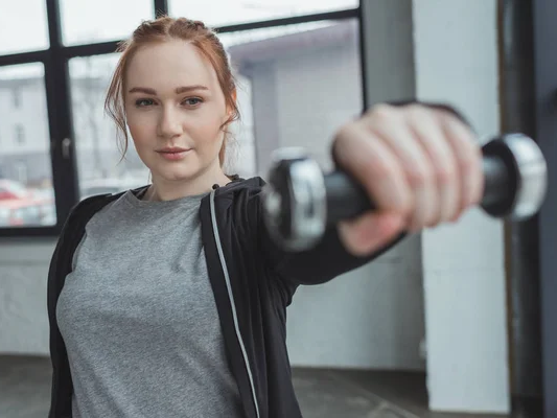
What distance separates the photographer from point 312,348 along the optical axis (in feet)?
10.7

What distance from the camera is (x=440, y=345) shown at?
2582mm

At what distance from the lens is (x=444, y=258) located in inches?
99.4

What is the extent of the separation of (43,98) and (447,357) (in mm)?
2929

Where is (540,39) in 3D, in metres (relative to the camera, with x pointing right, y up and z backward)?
(1.01, 0.65, -2.22)

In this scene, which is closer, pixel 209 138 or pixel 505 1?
pixel 209 138

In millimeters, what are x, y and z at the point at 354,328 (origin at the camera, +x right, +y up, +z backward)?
(421, -660, -3176)

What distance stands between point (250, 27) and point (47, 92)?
1.43 meters

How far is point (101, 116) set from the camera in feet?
12.0

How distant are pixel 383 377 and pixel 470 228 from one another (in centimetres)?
104

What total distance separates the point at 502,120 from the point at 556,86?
329mm

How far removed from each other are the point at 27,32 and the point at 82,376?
3484 mm

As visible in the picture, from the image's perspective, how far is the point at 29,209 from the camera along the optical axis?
152 inches

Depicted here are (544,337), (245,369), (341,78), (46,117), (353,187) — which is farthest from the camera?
(46,117)

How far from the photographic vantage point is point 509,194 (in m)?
0.42

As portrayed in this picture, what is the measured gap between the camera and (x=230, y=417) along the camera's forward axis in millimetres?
791

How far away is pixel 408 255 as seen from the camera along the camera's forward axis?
3.06 metres

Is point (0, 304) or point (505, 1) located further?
point (0, 304)

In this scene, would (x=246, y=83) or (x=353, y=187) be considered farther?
(x=246, y=83)

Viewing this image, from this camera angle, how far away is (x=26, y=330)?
370 centimetres

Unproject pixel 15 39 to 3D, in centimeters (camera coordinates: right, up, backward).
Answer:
(-174, 112, -374)

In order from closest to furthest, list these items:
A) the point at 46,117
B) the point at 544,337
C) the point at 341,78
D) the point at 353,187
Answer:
the point at 353,187
the point at 544,337
the point at 341,78
the point at 46,117

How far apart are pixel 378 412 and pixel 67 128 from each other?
2.55 m
